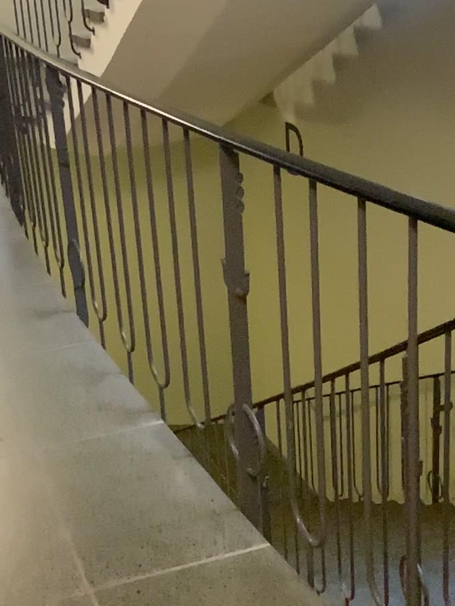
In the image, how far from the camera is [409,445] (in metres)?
2.48

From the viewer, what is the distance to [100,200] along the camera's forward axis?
10.6 ft

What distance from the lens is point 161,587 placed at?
7.61 feet

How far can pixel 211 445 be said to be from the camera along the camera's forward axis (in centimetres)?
287

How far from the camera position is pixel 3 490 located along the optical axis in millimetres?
2732

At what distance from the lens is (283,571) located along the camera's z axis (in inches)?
92.6

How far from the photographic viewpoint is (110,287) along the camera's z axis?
10.7ft

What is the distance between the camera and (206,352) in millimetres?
2695

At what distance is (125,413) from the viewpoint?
3108 millimetres
